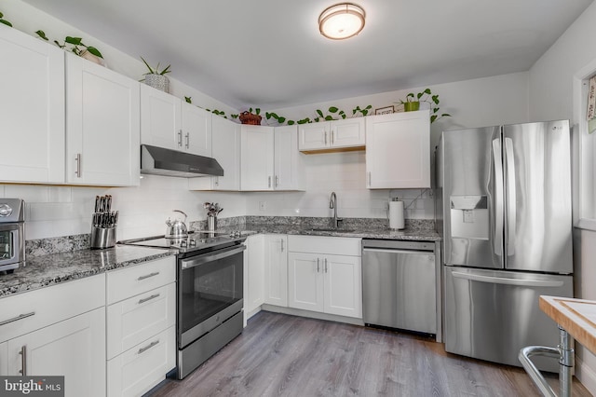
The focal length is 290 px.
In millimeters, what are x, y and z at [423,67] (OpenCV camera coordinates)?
(1201, -1254, 2750)

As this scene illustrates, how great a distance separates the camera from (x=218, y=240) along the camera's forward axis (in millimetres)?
2426

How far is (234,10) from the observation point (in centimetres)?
191

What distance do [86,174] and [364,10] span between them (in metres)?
2.08

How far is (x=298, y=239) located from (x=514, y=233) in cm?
187

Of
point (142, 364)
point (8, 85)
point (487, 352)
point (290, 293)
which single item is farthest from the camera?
point (290, 293)

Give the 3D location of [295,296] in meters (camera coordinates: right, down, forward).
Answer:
(-0.03, 1.06, 3.11)

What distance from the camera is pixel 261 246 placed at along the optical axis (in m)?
3.19

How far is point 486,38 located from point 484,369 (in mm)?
2550

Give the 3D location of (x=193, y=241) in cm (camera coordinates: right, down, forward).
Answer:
(-84, 35, 231)

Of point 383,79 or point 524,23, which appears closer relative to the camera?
point 524,23

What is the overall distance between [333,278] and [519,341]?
1.54 m

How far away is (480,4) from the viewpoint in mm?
1862

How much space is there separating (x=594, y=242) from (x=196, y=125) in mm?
3165

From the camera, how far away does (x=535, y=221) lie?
2094 mm

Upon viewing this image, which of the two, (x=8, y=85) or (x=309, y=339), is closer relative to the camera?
(x=8, y=85)

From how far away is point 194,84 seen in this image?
3086mm

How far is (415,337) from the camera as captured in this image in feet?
8.74

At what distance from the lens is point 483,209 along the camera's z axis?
2.22 meters

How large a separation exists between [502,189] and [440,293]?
104cm

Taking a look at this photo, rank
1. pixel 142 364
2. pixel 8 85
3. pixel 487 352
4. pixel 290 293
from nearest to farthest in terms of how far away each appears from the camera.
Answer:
pixel 8 85
pixel 142 364
pixel 487 352
pixel 290 293

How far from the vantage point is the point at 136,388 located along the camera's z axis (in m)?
1.74
